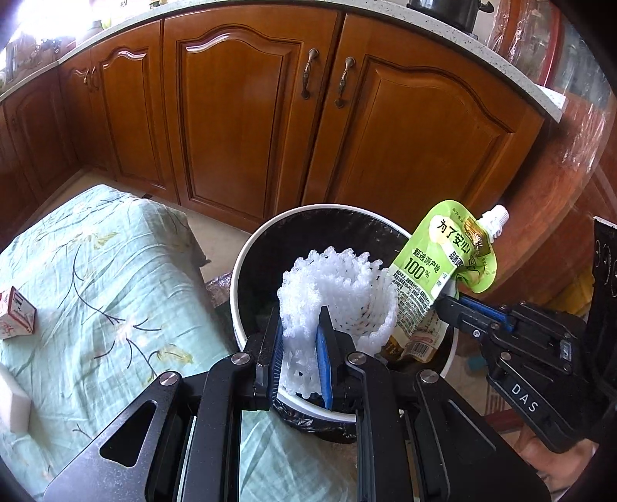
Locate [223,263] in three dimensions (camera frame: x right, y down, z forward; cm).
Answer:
(-24.1, 3.1, 76.1)

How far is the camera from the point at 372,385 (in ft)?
0.198

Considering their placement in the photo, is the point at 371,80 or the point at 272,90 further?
the point at 272,90

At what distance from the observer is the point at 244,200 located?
2.323 ft

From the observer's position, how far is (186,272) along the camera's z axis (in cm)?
21.6

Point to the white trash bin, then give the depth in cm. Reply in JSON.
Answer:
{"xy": [246, 255], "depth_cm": 18.6}

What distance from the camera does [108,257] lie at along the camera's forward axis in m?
0.187

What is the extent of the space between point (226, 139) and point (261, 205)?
8.71 inches

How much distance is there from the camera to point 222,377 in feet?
0.211

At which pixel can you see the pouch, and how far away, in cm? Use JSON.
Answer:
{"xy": [444, 270], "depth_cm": 13.6}

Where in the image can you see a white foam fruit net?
[339, 297]

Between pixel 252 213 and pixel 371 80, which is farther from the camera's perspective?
pixel 252 213

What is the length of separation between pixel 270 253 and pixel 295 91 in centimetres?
38.6

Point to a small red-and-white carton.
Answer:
[15,317]

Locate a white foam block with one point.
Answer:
(13,402)

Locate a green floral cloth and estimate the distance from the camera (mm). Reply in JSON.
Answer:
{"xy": [96, 278], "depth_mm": 172}

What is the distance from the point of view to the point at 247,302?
0.587 feet

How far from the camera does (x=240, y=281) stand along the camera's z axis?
0.573 ft

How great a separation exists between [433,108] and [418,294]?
407 mm

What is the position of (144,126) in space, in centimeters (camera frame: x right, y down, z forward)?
(-51.8, -43.1, 60.0)

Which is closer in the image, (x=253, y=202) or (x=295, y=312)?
(x=295, y=312)

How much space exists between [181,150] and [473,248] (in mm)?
766

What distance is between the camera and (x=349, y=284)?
111mm
